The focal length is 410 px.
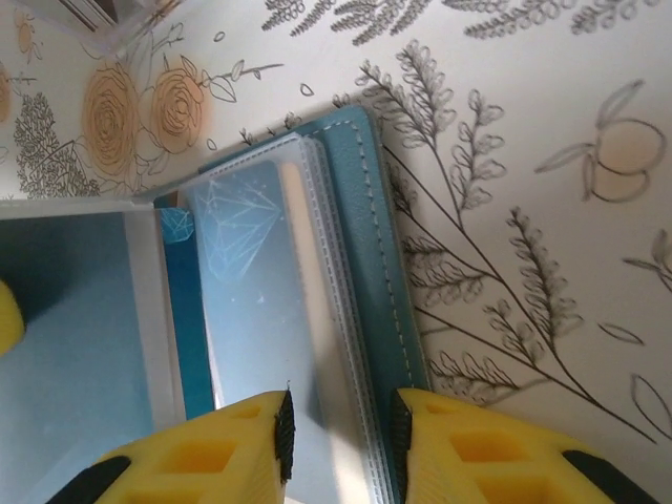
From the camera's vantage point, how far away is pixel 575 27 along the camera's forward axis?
69 millimetres

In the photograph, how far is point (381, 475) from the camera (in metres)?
0.092

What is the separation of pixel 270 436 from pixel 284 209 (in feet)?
0.162

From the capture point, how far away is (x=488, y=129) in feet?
0.257

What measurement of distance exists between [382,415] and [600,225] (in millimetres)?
59

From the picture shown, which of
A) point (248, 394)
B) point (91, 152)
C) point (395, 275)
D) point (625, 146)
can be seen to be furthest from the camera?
point (91, 152)

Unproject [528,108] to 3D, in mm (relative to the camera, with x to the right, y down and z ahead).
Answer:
(35, -26, 74)

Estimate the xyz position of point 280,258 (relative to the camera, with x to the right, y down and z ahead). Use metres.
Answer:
(-0.014, 0.002, 0.099)

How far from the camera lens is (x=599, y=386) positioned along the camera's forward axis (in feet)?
0.241

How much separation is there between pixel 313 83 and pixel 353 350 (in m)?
0.064

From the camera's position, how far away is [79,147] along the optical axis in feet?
0.548

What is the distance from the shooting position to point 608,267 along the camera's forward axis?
7.0 cm

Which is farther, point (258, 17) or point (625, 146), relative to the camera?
point (258, 17)

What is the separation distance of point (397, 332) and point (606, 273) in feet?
0.135

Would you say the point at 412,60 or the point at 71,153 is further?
the point at 71,153

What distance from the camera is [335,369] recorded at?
3.67 inches

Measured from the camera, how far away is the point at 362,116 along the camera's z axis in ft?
0.291

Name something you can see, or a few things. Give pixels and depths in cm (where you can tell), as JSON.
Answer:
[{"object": "card holder", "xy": [369, 231], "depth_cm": 9.0}, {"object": "clear plastic box", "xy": [105, 21]}]
